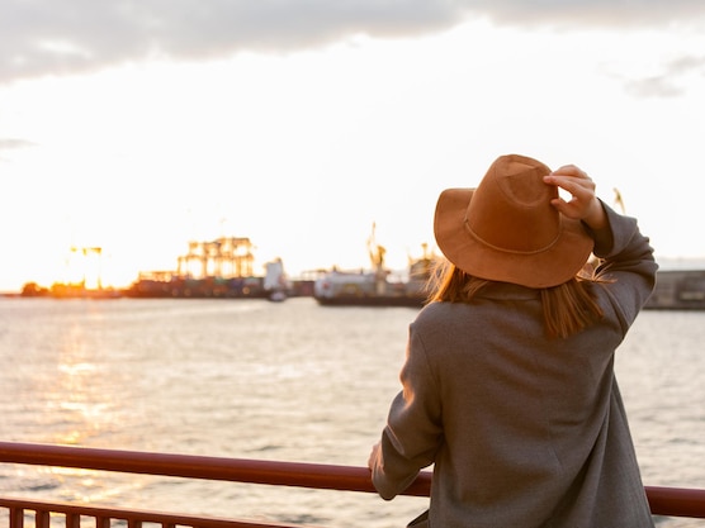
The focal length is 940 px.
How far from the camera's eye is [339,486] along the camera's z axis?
2214 millimetres

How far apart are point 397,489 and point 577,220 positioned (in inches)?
26.7

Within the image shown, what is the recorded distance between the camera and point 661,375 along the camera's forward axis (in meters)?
40.3

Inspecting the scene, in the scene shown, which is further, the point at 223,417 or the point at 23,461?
the point at 223,417

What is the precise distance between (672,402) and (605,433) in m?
30.9

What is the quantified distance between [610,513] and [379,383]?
3546cm

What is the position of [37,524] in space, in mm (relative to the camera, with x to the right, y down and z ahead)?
(-882, 732, 2644)

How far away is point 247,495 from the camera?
15.9m

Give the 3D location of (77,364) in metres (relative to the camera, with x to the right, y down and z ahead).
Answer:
(-15.23, 5.56, 52.36)

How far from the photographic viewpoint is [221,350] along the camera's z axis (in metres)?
58.4

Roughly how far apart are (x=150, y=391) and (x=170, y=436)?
1174 centimetres

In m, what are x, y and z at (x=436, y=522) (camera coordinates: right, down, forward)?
(0.16, 0.49, 1.78)

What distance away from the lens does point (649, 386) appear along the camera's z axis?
3568cm

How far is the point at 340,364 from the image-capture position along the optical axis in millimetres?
46920

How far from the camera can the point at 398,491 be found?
2.02 m

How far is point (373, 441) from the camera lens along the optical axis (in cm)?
2232

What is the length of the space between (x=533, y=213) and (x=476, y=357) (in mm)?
282

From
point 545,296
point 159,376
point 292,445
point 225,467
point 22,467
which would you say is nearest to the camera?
point 545,296

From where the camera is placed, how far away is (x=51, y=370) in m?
48.2

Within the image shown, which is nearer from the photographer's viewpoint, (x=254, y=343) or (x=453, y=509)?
(x=453, y=509)

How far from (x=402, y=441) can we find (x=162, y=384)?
125ft

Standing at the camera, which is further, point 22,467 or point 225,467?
point 22,467

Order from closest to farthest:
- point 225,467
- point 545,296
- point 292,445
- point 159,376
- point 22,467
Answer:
point 545,296 → point 225,467 → point 22,467 → point 292,445 → point 159,376
